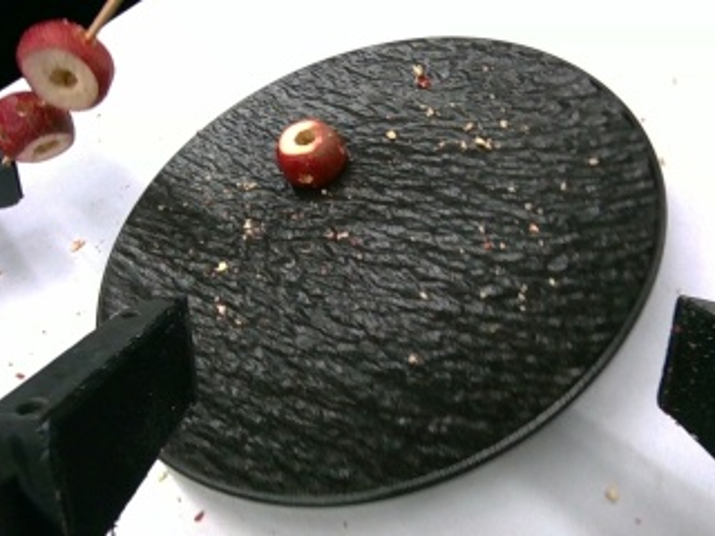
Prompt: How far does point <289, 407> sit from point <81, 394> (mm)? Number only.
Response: 92

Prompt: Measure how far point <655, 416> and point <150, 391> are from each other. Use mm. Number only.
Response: 127

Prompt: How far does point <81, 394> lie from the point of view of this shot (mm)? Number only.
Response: 62

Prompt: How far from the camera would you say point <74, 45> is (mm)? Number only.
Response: 186

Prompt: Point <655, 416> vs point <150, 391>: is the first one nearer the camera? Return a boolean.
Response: false

